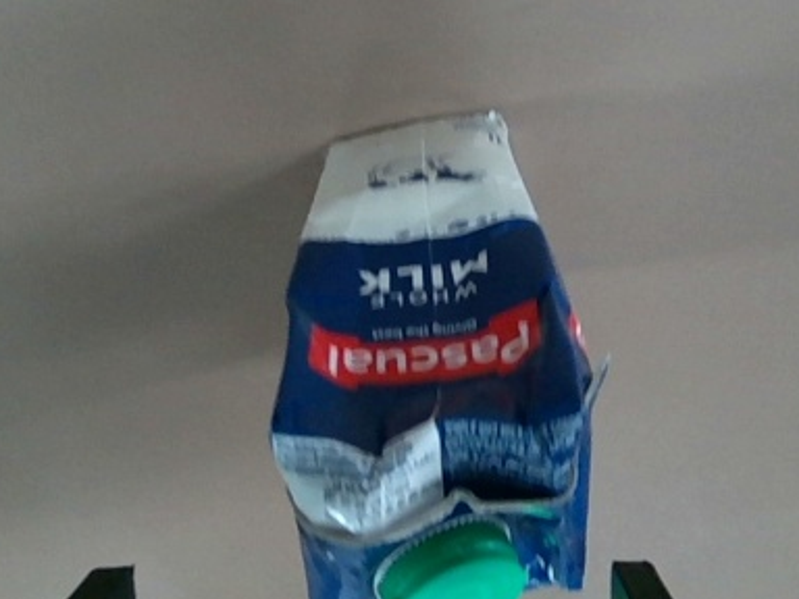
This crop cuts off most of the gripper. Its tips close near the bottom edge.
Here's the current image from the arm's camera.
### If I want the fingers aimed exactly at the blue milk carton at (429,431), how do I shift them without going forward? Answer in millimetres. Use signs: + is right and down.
[11, -31]

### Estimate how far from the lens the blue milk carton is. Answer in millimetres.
158

